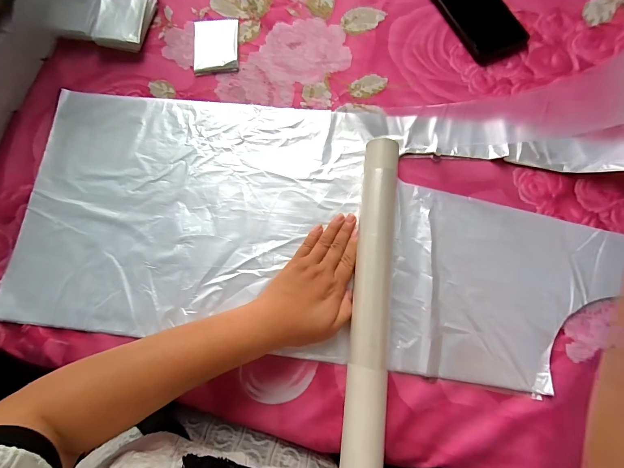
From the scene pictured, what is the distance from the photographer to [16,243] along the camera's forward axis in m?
0.35

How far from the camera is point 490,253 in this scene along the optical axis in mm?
360

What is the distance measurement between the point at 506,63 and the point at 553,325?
334 millimetres

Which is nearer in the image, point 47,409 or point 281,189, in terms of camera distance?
point 47,409

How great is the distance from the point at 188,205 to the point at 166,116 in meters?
0.13

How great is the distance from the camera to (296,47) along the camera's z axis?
0.42 metres

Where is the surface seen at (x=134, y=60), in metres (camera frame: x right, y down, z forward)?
(-0.255, -0.248, 0.417)

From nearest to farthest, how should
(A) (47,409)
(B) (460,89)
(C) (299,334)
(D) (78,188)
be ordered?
(A) (47,409) → (C) (299,334) → (D) (78,188) → (B) (460,89)

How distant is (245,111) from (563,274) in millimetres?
422

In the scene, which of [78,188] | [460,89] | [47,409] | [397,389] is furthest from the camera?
[460,89]

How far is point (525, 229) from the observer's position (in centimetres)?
36.4

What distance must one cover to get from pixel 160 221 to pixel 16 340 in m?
0.21

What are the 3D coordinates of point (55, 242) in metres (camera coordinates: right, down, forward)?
(-0.312, 0.011, 0.351)

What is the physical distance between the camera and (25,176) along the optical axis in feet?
1.20

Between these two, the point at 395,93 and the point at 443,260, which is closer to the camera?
the point at 443,260

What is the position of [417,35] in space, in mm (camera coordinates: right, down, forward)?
(146, -277, 431)

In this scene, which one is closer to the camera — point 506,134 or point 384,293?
point 384,293

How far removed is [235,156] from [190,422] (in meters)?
0.31

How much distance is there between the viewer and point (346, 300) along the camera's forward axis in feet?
1.09

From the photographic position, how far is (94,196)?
36.7 centimetres

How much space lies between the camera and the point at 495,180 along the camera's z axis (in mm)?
382

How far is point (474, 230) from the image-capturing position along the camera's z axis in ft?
1.20

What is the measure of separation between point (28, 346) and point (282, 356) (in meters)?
0.29
